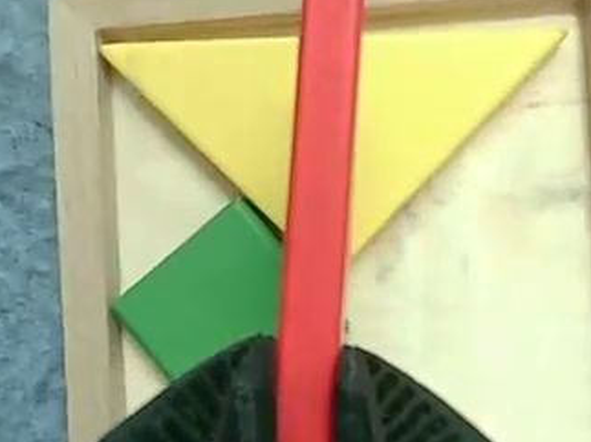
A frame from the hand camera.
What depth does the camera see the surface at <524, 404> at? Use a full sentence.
The surface at <524, 404> sits 16.6 centimetres from the camera.

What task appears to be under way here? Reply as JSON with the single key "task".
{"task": "placing shaped puzzle pieces into a wooden tray"}

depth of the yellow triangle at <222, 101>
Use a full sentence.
The camera sees the yellow triangle at <222, 101> at a depth of 16.9 centimetres.

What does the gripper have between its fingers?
The gripper is holding a red piece that looks like a long, narrow bar from this view.

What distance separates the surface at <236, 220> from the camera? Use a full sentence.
The camera is separated from the surface at <236, 220> by 16.7 centimetres.

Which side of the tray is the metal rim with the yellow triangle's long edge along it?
The yellow triangle's long edge runs along the top side, but the tray's rim is wooden, not metal.

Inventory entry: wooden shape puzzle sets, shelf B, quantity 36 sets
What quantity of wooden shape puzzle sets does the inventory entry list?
36 sets

